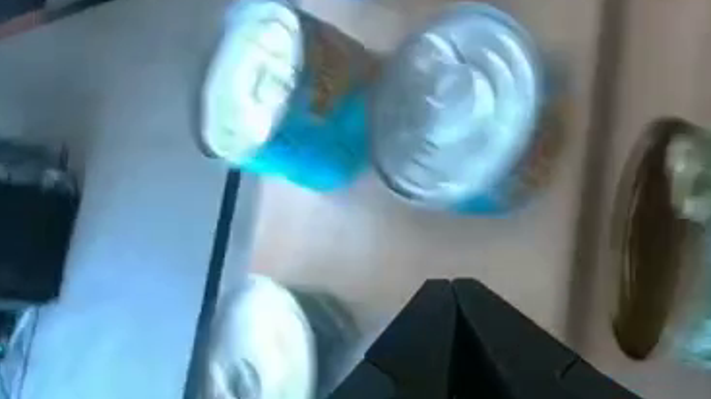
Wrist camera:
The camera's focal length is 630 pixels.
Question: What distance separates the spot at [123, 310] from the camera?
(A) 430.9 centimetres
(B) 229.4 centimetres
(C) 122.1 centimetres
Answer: B

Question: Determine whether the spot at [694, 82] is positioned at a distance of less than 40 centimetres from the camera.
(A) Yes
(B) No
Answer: A

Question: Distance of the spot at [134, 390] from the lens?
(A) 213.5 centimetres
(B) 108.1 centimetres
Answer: A

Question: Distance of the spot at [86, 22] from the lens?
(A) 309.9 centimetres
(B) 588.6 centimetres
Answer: A

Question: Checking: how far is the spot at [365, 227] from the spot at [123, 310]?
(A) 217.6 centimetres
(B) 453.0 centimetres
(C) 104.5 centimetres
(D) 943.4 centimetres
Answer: A

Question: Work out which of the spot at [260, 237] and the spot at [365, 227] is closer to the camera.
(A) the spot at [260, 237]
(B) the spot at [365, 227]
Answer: B

